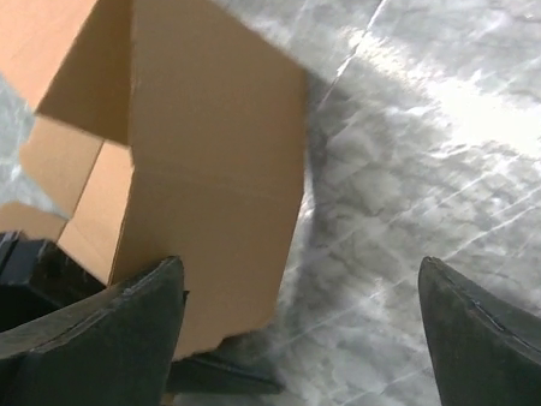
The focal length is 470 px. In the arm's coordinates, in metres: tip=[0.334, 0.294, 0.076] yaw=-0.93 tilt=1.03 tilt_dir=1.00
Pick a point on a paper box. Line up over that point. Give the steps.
Paper box: at (165, 145)
Going straight down, the gripper lands at: (377, 260)
Gap right in the picture ≈ -0.030 m
Gap up in the picture ≈ 0.037 m
Picture right, in the arm's axes = (cos(yaw), sin(yaw)) = (cos(-0.93), sin(-0.93)) = (0.598, -0.802)
Picture up, in the arm's axes = (-sin(yaw), cos(yaw)) = (0.802, 0.598)
Move = gap right · picture right + gap up · picture up = -0.030 · (0.598, -0.802) + 0.037 · (0.802, 0.598) = (0.012, 0.046) m
Goal = tip + move = (0.334, 0.294) + (0.012, 0.046) = (0.346, 0.340) m
Distance to move = √(0.012² + 0.046²) = 0.048 m
Lined up to begin with (within 0.02 m)? 0.048 ≥ 0.02, so no
